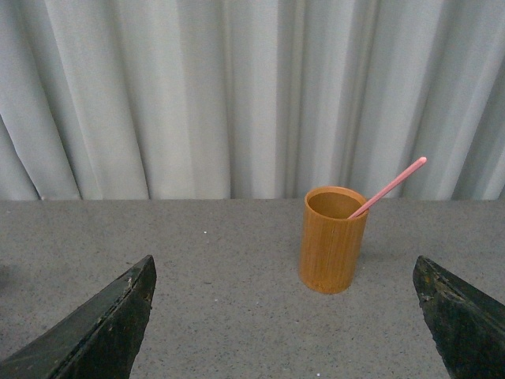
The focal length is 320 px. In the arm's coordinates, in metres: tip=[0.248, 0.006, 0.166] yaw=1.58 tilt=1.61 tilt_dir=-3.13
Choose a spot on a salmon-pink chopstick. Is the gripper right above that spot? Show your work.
Salmon-pink chopstick: at (421, 161)
Going straight down, the gripper lands: below the image
Error right in the image ≈ 0.166 m
Error up in the image ≈ 0.225 m
Image right, in the arm's axes = (cos(yaw), sin(yaw)) = (cos(1.58), sin(1.58)) = (-0.009, 1.000)
Image up, in the arm's axes = (-sin(yaw), cos(yaw)) = (-1.000, -0.009)
Move = error right × image right + error up × image up = 0.166 × (-0.009, 1.000) + 0.225 × (-1.000, -0.009) = (-0.226, 0.164) m
New position = tip + move = (0.248, 0.006) + (-0.226, 0.164) = (0.022, 0.170) m
Length of the move = √((-0.226)² + 0.164²) = 0.279 m
Lined up (within 0.02 m)? 0.279 ≥ 0.02, so no
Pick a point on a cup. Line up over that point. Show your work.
Cup: at (332, 237)
Going straight down, the gripper lands: below the image
Error right in the image ≈ 0.084 m
Error up in the image ≈ 0.237 m
Image right, in the arm's axes = (cos(yaw), sin(yaw)) = (cos(1.58), sin(1.58)) = (-0.009, 1.000)
Image up, in the arm's axes = (-sin(yaw), cos(yaw)) = (-1.000, -0.009)
Move = error right × image right + error up × image up = 0.084 × (-0.009, 1.000) + 0.237 × (-1.000, -0.009) = (-0.238, 0.082) m
New position = tip + move = (0.248, 0.006) + (-0.238, 0.082) = (0.010, 0.088) m
Length of the move = √((-0.238)² + 0.082²) = 0.252 m
Already lined up (within 0.02 m)? 0.252 ≥ 0.02, so no
